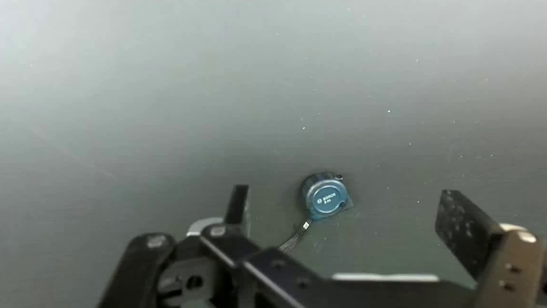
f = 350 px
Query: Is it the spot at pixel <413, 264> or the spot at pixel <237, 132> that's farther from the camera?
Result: the spot at pixel <413, 264>
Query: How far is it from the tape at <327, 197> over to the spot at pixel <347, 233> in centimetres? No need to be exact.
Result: 10 cm
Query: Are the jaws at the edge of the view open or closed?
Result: They are open, with a wide gap between them.
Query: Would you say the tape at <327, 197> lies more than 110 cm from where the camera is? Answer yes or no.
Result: no
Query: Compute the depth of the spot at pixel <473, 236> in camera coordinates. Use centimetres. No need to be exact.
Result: 13 cm
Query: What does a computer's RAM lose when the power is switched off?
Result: The data stored in it
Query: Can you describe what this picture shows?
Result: A small blue and black tape measure lies on a plain grey surface, seen from above with a dark gripper reaching in from the bottom.
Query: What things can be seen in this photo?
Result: There is a blue and black tape measure with a strap, a black gripper, some partly hidden white items and a grey surface.
